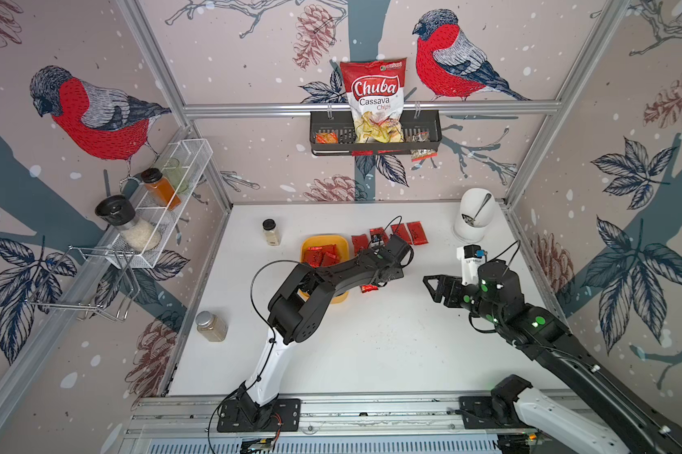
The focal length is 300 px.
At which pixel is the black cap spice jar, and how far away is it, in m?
(272, 234), 1.044 m
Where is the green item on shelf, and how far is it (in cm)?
(175, 174), 76.8 cm
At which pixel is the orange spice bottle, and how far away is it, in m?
(162, 192), 0.746 m
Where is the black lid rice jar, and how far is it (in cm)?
(143, 237), 66.2 cm
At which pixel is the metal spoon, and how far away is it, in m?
(470, 221), 1.102 m
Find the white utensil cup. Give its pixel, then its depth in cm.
(475, 213), 105.4 cm
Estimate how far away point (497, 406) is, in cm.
66.0
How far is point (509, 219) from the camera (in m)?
1.201
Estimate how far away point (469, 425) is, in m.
0.734
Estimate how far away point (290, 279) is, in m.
0.574
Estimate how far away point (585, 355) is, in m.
0.480
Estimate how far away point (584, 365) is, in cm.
46.6
